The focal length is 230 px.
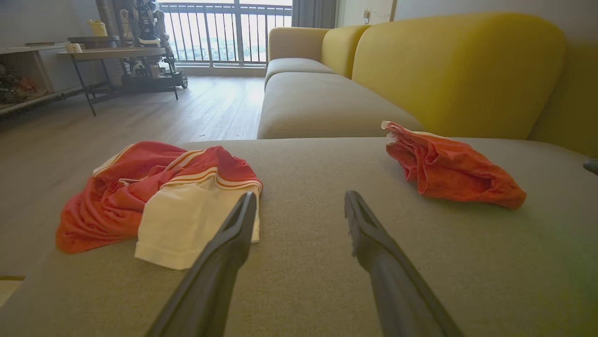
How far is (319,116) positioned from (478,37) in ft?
1.670

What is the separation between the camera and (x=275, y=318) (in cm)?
19.7

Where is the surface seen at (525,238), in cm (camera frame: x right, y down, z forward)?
(28.1, 7.4, 27.2)

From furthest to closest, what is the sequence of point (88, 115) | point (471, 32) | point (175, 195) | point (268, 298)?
point (88, 115) > point (471, 32) > point (175, 195) > point (268, 298)

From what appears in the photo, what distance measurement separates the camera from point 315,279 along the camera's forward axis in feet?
0.736

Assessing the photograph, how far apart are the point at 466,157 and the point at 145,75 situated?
10.588 feet

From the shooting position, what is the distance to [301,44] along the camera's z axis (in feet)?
8.782

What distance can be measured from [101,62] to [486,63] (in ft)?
10.690

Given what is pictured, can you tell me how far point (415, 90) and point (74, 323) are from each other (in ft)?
3.546

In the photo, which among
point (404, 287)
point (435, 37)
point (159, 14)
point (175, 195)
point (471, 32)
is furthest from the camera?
point (159, 14)

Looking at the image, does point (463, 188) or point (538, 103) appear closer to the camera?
point (463, 188)

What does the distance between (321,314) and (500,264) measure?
0.680 feet

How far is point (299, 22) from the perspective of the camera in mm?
3386

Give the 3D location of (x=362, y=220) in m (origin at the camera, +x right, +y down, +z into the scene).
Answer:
(0.023, 0.016, 0.085)

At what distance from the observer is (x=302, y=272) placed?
23.0 centimetres

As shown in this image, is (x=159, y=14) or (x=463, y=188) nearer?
(x=463, y=188)

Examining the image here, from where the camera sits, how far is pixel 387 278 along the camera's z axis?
0.066m

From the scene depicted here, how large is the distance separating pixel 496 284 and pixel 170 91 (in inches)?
122.87

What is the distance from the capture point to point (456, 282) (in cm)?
22.7

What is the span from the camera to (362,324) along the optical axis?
7.78 inches

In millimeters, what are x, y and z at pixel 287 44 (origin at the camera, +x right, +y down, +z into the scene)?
(-146, -1594, 2695)

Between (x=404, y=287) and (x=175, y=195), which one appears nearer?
(x=404, y=287)

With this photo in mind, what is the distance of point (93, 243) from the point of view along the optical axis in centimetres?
25.3
